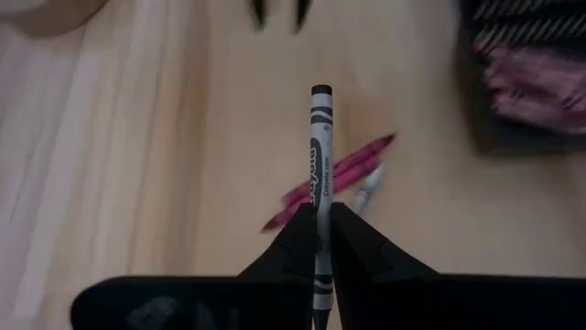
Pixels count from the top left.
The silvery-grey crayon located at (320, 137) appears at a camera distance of 0.11 meters.
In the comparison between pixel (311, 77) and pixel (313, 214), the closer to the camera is pixel (313, 214).
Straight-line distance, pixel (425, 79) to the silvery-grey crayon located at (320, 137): 0.16 meters.
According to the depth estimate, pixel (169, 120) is 0.25 meters from the camera.
